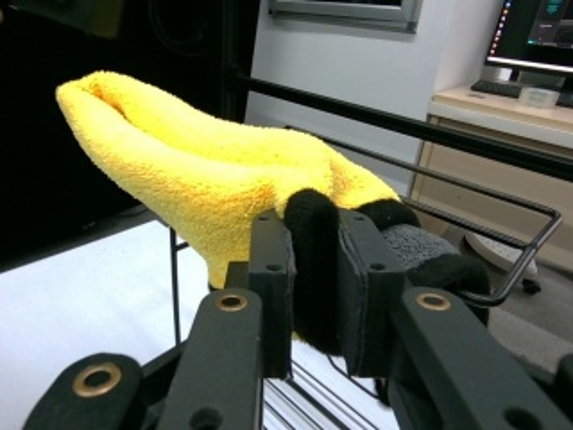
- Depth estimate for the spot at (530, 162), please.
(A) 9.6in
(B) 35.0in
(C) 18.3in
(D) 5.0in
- B
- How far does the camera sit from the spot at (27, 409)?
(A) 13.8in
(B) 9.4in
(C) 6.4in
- A
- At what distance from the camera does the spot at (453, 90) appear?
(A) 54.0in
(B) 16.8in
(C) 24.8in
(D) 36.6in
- A
